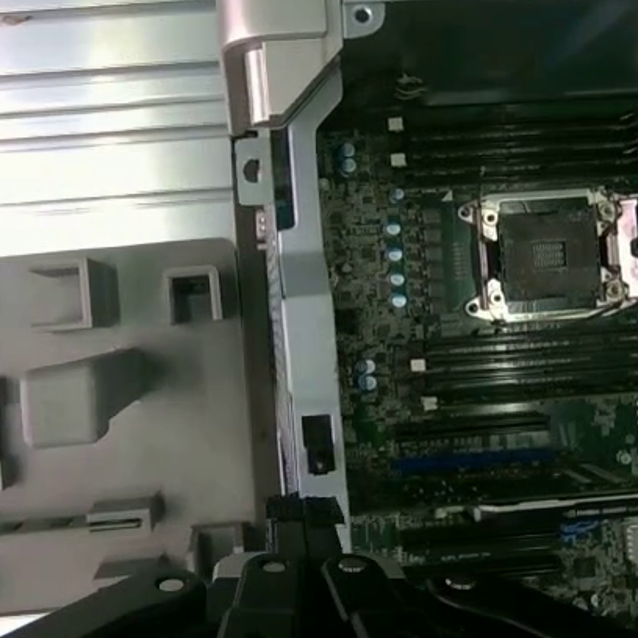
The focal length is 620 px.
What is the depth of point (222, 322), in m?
0.368
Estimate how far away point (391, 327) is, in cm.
35.8
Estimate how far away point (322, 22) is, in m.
0.210
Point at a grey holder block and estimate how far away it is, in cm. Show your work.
Pixel: (72, 399)
Edge pixels: (78, 362), (95, 440)
Apparent size = √((95 − 78)² + (440 − 362)²) = 80 px
Real size ≈ 2.9 cm
Distance = focal length × real size ÷ apparent size = 620 × 2.9 ÷ 80 = 22.5 cm
